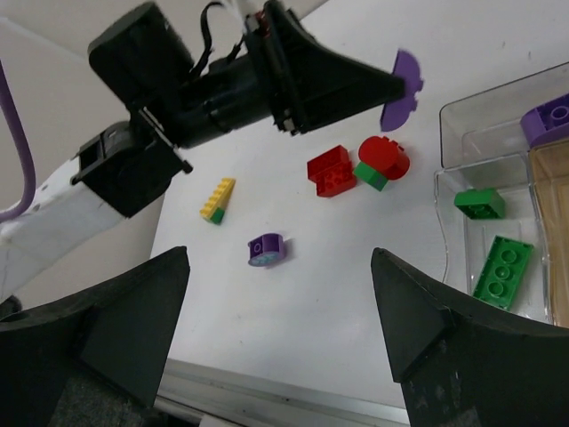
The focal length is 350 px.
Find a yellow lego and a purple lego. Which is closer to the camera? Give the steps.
Yellow lego: at (212, 213), depth ≈ 67.8 cm
Purple lego: at (396, 113), depth ≈ 27.9 cm
Depths: 27.9 < 67.8
Closer to the camera: purple lego
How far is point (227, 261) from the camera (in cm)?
64.0
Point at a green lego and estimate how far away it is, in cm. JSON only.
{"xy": [508, 257], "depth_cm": 31.6}
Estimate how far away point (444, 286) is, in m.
0.100
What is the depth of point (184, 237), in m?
0.784
